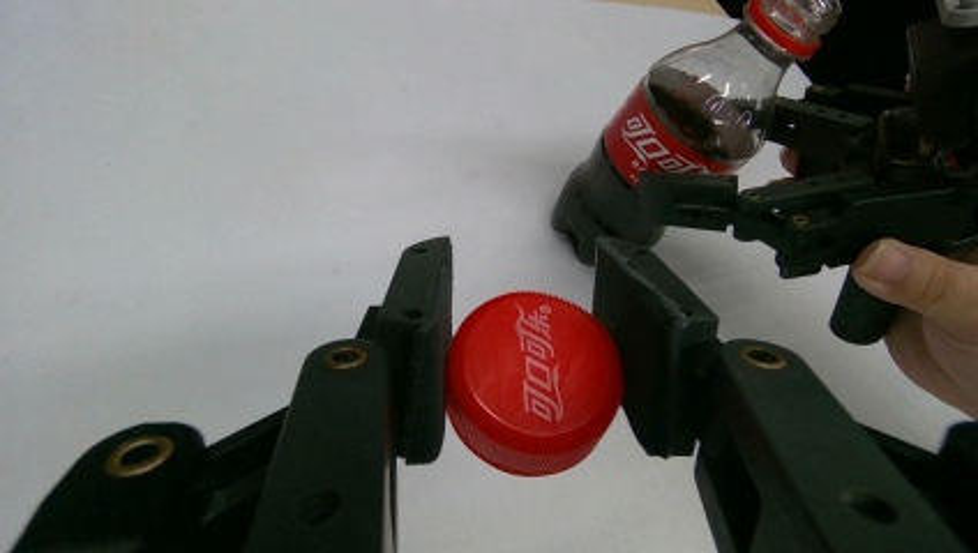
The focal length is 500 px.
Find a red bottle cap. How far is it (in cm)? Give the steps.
Position in the image: (531, 385)
Opposite edges: (448, 383), (621, 383)
Apparent size = 621 - 448 = 173 px
Actual size ≈ 3.1 cm
Distance = focal length × actual size / apparent size = 500 × 3.1 / 173 = 9.0 cm
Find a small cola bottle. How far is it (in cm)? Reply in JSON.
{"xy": [670, 127], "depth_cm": 22.3}
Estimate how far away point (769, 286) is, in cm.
34.3
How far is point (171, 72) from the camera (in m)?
0.244
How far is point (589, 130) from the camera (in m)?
0.345
